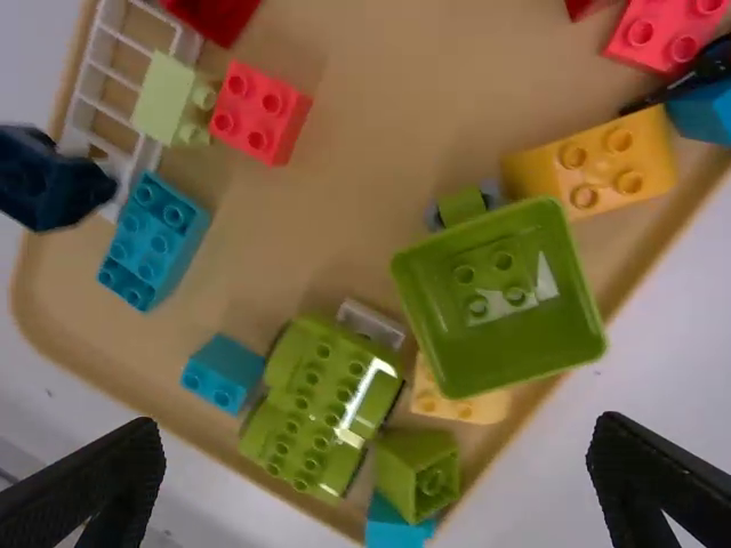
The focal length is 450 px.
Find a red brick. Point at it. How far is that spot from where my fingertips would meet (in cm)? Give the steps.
Where the fingertips would meet: at (377, 440), depth: about 9.5 cm
Red brick: at (263, 115), depth: about 18.6 cm
Forward = object depth - fingertip depth = 18.6 - 9.5 = 9.1 cm
Right of the fingertips: about -4.7 cm
Down from the fingertips: about -10.3 cm
Distance = sqrt(forward^2 + right^2 + down^2) = sqrt(9.1^2 + (-4.7)^2 + (-10.3)^2) = 14.5 cm
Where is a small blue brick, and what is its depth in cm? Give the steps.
Pixel: (222, 372)
Opposite edges: (194, 355), (255, 391)
Apparent span = sqrt((255 - 194)^2 + (391 - 355)^2) = 71 px
True span: about 3.5 cm
Depth = focal length * true span / apparent span = 450 * 3.5 / 71 = 22.2 cm
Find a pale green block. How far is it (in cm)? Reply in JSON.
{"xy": [170, 96], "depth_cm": 18.0}
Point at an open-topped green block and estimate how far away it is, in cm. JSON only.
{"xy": [496, 304], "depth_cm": 18.2}
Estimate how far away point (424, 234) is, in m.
0.209
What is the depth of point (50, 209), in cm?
18.0
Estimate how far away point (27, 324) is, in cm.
25.8
